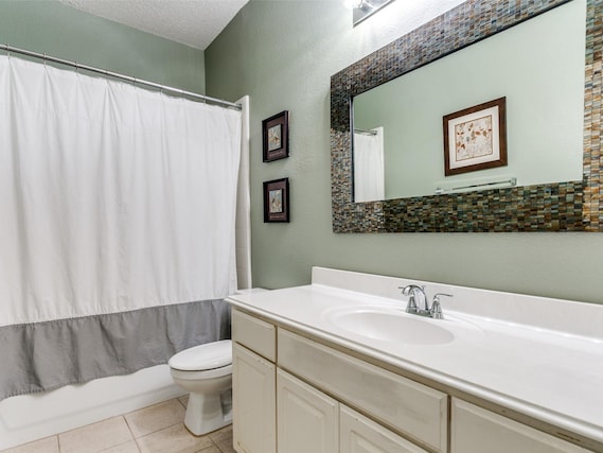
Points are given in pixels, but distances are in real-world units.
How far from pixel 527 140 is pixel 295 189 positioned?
47.1 inches

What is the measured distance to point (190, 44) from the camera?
111 inches

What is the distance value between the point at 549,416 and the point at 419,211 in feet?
2.70

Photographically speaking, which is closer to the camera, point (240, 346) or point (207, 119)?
point (240, 346)

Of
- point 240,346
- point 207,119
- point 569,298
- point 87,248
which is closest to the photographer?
point 569,298

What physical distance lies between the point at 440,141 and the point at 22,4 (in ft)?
9.25

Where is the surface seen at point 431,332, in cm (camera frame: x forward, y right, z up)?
(106, 44, -36)

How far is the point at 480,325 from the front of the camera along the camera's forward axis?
100 cm

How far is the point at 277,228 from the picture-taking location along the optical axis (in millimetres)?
2064

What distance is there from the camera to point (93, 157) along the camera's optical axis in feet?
6.19

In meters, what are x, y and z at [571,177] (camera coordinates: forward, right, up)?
(0.89, 0.78, 0.14)

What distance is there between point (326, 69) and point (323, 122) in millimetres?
276

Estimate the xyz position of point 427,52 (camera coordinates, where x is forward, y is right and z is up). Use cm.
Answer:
(121, 49, 67)

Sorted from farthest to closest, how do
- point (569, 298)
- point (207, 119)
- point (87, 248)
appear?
point (207, 119)
point (87, 248)
point (569, 298)

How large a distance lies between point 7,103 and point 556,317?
251 centimetres

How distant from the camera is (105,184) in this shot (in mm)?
1908

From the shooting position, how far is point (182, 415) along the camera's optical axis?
198 cm

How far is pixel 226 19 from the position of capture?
2.48 meters

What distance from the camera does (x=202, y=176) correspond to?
2.24 m

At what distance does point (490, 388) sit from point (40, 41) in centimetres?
313

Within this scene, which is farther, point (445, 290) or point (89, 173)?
point (89, 173)

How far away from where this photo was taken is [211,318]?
225 centimetres

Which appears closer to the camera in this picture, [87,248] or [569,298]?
[569,298]
